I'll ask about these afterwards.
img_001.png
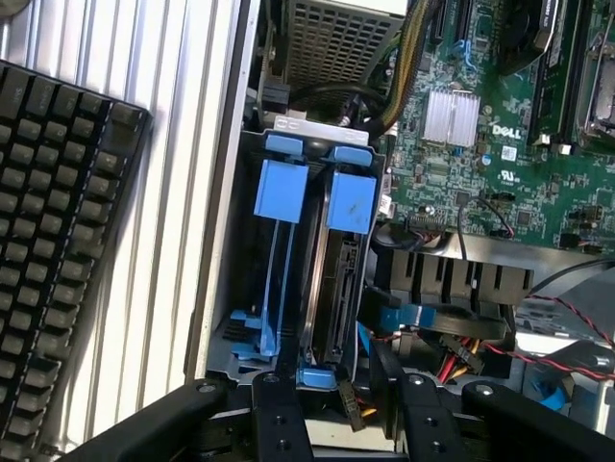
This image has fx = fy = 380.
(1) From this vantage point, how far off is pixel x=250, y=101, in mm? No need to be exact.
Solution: Estimated at 183 millimetres.
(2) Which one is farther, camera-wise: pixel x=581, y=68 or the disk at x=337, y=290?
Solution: Pixel x=581, y=68 is deeper.
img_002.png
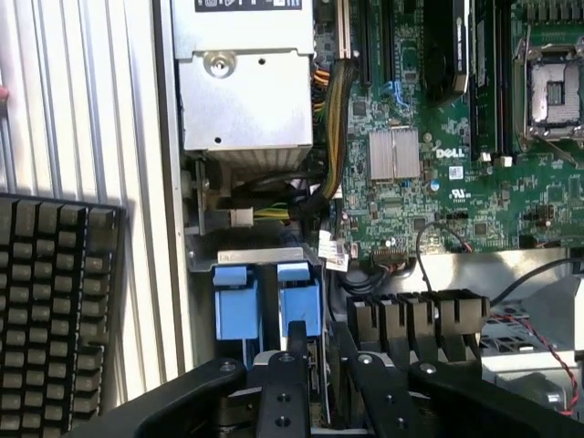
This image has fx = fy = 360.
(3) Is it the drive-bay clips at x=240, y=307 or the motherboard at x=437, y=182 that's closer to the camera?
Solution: Going with the drive-bay clips.
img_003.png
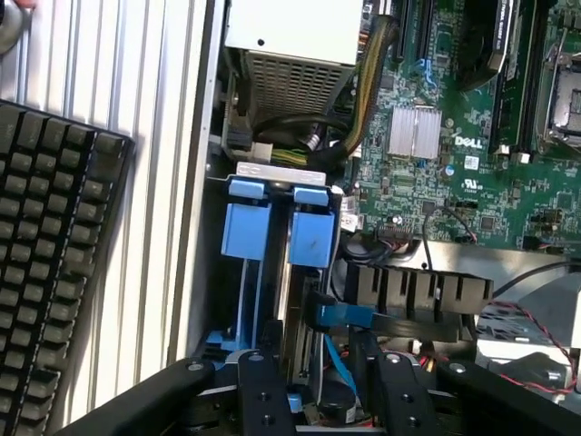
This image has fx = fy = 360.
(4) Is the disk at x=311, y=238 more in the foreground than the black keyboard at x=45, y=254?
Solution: yes
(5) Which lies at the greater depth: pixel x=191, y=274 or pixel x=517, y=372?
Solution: Pixel x=517, y=372 is deeper.
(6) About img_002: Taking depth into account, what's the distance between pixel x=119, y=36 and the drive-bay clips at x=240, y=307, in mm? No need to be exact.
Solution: ~290 millimetres
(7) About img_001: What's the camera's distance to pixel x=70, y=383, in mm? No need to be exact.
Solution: It's about 323 millimetres away.
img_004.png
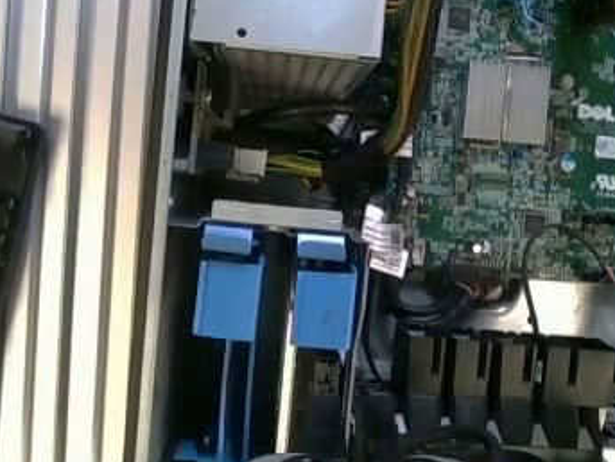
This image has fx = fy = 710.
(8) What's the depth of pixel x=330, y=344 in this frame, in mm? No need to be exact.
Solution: 244 millimetres.
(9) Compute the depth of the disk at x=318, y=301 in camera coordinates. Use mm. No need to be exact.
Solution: 243 millimetres.
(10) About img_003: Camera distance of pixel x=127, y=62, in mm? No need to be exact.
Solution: Pixel x=127, y=62 sits about 325 millimetres away.
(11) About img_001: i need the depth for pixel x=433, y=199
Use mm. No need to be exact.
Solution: Approximately 322 millimetres.
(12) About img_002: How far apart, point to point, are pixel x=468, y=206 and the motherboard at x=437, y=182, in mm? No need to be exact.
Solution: Somewhere around 40 millimetres.
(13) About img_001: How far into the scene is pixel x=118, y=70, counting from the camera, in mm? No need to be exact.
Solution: Roughly 319 millimetres.
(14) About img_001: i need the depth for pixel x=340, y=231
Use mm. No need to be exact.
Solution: 182 millimetres or so.
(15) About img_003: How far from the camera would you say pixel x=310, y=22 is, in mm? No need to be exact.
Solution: 166 millimetres from the camera.
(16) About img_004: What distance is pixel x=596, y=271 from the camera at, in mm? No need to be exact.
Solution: The camera is 388 millimetres from pixel x=596, y=271.
